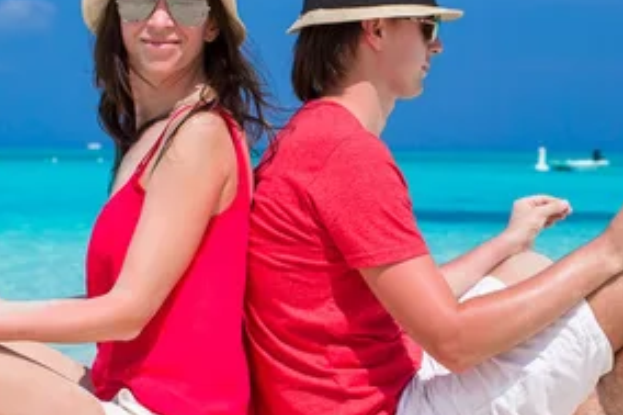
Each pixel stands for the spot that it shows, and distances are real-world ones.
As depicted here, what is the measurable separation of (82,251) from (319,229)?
17204 millimetres

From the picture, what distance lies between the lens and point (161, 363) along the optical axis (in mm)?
3894

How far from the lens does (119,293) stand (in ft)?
12.2

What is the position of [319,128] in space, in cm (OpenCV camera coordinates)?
(2, -19, 384)

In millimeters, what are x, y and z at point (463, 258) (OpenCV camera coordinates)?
(413, 136, 4401)

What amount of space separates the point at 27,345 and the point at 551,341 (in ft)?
4.29

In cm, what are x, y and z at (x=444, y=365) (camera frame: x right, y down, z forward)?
(31, 37, 381)

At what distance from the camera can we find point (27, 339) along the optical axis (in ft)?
12.4

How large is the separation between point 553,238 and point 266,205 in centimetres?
2143

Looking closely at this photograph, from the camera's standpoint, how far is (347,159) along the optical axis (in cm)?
376

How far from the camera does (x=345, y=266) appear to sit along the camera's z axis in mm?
3861

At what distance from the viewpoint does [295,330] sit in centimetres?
391

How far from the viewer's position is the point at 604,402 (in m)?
4.11

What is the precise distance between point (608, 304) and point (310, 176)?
2.58 ft

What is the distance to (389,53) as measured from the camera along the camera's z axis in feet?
13.0

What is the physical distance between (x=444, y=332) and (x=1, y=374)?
3.37 ft

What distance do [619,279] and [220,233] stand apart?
963 mm

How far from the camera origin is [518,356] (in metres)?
3.89
